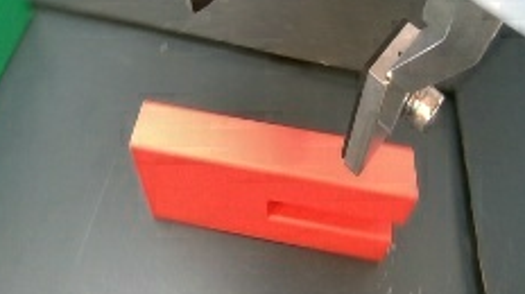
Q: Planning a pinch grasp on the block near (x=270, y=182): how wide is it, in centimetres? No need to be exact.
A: 6
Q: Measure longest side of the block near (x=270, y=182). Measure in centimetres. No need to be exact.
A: 15
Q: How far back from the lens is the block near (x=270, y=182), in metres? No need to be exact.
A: 0.19
